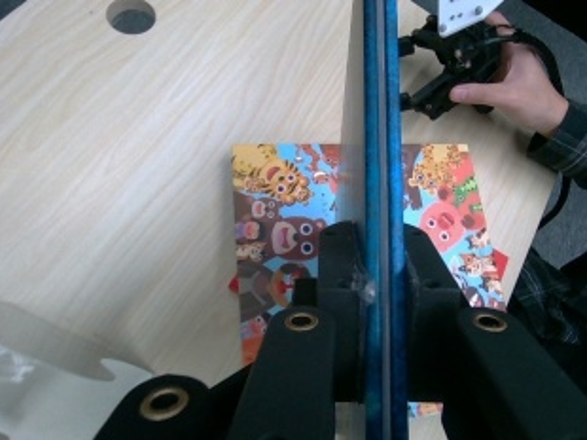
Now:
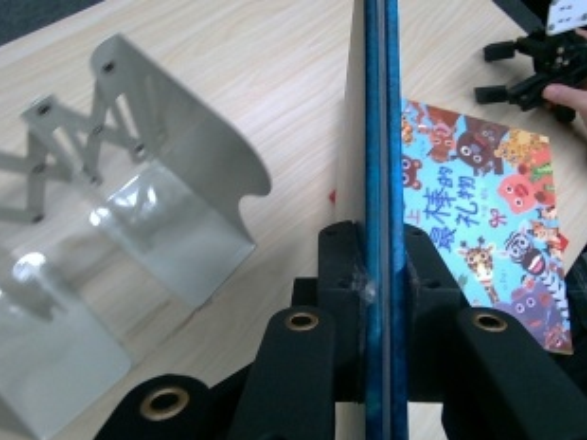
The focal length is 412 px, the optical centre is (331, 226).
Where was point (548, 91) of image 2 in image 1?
[455, 94]
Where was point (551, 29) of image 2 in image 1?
[443, 30]
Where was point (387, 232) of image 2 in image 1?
moved
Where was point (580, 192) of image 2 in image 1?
[513, 193]
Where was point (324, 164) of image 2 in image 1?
[216, 246]
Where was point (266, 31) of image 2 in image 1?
[112, 93]
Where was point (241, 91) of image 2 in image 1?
[97, 183]
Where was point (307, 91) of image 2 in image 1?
[179, 159]
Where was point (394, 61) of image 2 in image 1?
moved
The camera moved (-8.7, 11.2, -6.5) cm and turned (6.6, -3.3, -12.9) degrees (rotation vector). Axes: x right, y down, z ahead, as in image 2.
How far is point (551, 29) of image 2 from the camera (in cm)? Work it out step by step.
Same point in image 1: (443, 30)
Lens distortion: small
Corrected for the turn = (443, 30) rotated by (-6.6, 3.3, 12.9) degrees = (498, 113)
Shift in y = 113 - 29 = 84 px
Pixels from centre = 113 - 226 = -113 px
Depth = (focal length * move down - pixels from centre * move ahead) / shift = (412 * 11.2 - (-113) * (-6.5)) / 84 = (4614.4 - 734.5) / 84 = 3879.9 / 84 = 46.2 cm
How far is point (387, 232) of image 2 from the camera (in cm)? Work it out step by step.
Same point in image 1: it moved, so can't triangulate
Depth by eye ≈ 8.8 cm
